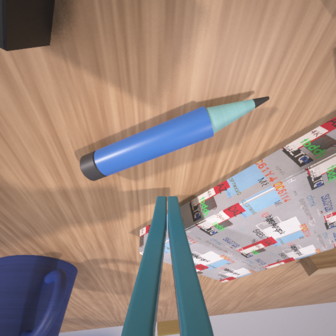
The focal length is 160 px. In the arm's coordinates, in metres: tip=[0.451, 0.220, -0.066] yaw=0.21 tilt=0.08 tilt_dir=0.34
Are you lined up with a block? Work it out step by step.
Block: at (319, 263)
Spot straight below the gripper: (166, 194)
Error right in the picture ≈ 0.221 m
Error up in the picture ≈ -0.158 m
Picture right, in the arm's axes = (cos(yaw), sin(yaw)) = (cos(0.21), sin(0.21)) = (0.978, 0.208)
Picture up, in the arm's axes = (-sin(yaw), cos(yaw)) = (-0.208, 0.978)
Move = error right * picture right + error up * picture up = 0.221 * (0.978, 0.208) + (-0.158) * (-0.208, 0.978) = (0.249, -0.109) m
New position = tip + move = (0.451, 0.220) + (0.249, -0.109) = (0.700, 0.111) m
Length of the move = sqrt(0.249^2 + (-0.109)^2) = 0.272 m
Lined up (within 0.02 m)? 0.272 >= 0.02, so no
